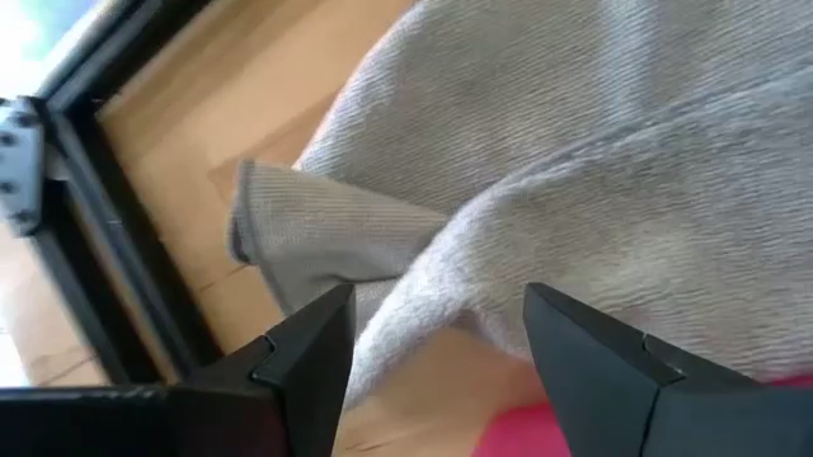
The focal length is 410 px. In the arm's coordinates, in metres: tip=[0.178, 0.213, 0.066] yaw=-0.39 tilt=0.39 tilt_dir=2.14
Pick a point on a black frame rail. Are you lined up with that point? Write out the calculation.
Black frame rail: pixel (76, 217)
Going straight down, the gripper lands at: (479, 264)
Offset right in the image ≈ -0.249 m
Offset up in the image ≈ 0.011 m
Image right, in the arm's axes = (cos(yaw), sin(yaw)) = (cos(-0.39), sin(-0.39)) = (0.925, -0.380)
Image up, in the arm's axes = (-sin(yaw), cos(yaw)) = (0.380, 0.925)
Move = offset right · image right + offset up · image up = -0.249 · (0.925, -0.380) + 0.011 · (0.380, 0.925) = (-0.226, 0.105) m
Goal = tip + move = (0.178, 0.213) + (-0.226, 0.105) = (-0.048, 0.318) m
Distance to move = √((-0.226)² + 0.105²) = 0.249 m
Lined up (within 0.02 m)? 0.249 ≥ 0.02, so no
